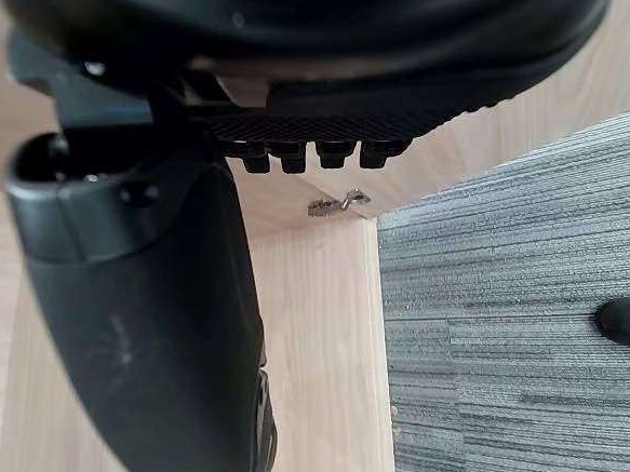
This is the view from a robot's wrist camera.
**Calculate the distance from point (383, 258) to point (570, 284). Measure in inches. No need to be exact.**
12

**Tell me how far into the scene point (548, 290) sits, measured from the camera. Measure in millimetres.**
519

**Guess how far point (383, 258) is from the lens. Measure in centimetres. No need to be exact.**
68

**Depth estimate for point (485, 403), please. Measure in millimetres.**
536

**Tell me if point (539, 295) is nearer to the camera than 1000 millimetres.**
yes

